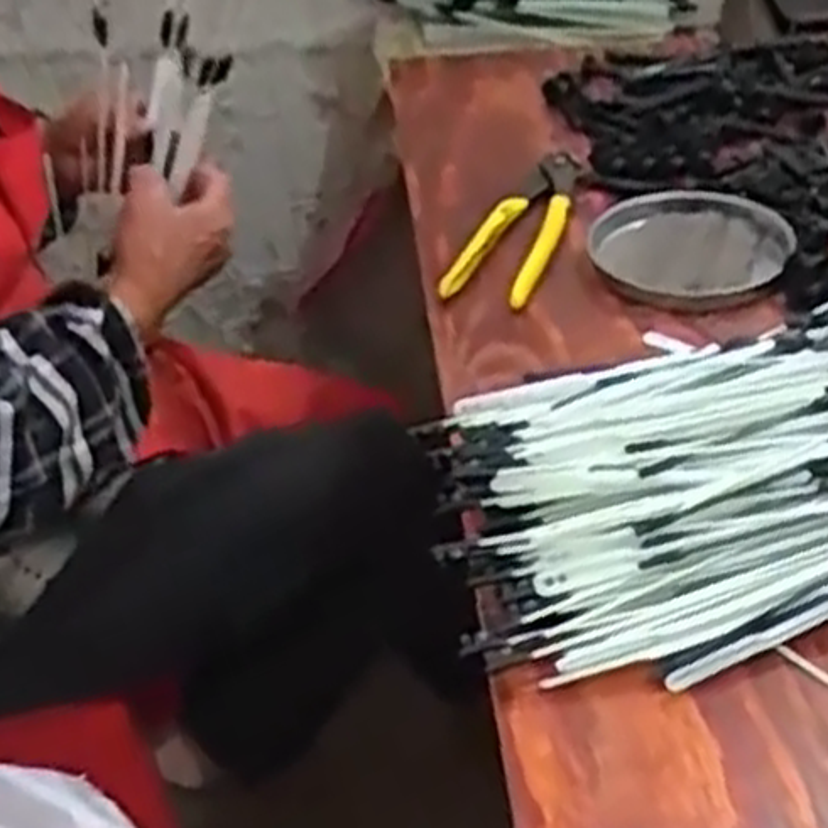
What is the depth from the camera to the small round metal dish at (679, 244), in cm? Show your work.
Edge pixels: (586, 236), (790, 259)
Actual span parallel to the image plane ≈ 13.8 cm
Apparent span = √((790 − 586)² + (259 − 236)²) = 205 px
Focal length ≈ 1240 px
Depth = focal length × actual span ÷ apparent span = 1240 × 13.8 ÷ 205 = 83.5 cm
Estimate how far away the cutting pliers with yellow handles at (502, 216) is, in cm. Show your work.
Edge pixels: (555, 152), (447, 301)
Actual span parallel to the image plane ≈ 12.9 cm
Apparent span = √((555 − 447)² + (301 − 152)²) = 184 px
Depth = focal length × actual span ÷ apparent span = 1240 × 12.9 ÷ 184 = 86.9 cm
